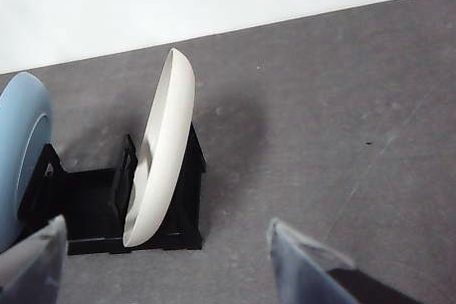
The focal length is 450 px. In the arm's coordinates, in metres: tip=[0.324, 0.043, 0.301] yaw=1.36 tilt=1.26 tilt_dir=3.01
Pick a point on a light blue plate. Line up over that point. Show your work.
Light blue plate: at (18, 130)
Spot straight below the gripper: below the image
Gap right in the image ≈ -0.170 m
Gap up in the image ≈ 0.244 m
Image right, in the arm's axes = (cos(yaw), sin(yaw)) = (cos(1.36), sin(1.36)) = (0.209, 0.978)
Image up, in the arm's axes = (-sin(yaw), cos(yaw)) = (-0.978, 0.209)
Move = gap right · image right + gap up · image up = -0.170 · (0.209, 0.978) + 0.244 · (-0.978, 0.209) = (-0.274, -0.115) m
Goal = tip + move = (0.324, 0.043) + (-0.274, -0.115) = (0.050, -0.072) m
Length of the move = √((-0.274)² + (-0.115)²) = 0.297 m
Already lined up (within 0.02 m)? 0.297 ≥ 0.02, so no
